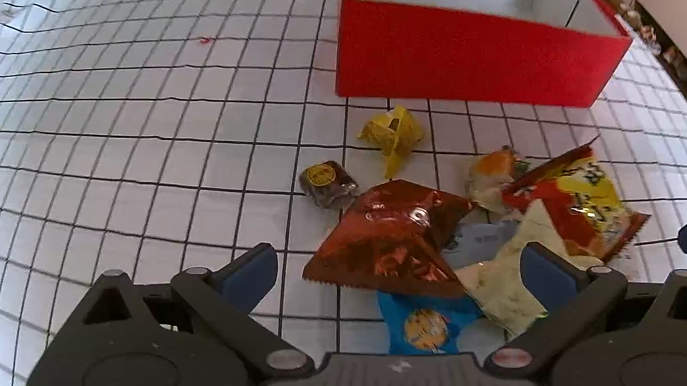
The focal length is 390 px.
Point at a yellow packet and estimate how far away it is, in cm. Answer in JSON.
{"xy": [393, 134], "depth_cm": 28.6}
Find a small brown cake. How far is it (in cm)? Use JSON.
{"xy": [327, 183], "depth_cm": 26.5}
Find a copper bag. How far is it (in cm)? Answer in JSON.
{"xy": [393, 239], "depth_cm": 21.0}
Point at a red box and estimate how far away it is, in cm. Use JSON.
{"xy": [475, 70], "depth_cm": 33.8}
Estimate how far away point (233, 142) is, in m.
0.31
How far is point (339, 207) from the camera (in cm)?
28.6
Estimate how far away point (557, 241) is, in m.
0.21
